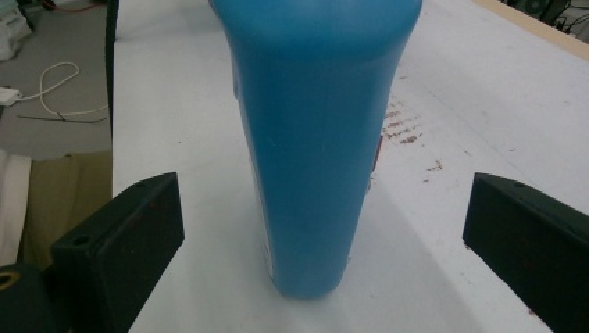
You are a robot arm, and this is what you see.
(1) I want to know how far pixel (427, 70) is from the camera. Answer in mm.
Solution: 330 mm from the camera.
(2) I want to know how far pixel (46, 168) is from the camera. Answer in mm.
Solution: 349 mm from the camera.
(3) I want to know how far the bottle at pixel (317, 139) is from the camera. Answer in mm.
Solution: 80 mm from the camera.
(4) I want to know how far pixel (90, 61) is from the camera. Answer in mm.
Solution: 1550 mm from the camera.
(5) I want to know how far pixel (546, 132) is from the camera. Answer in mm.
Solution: 265 mm from the camera.
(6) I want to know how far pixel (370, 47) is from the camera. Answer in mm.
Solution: 62 mm from the camera.
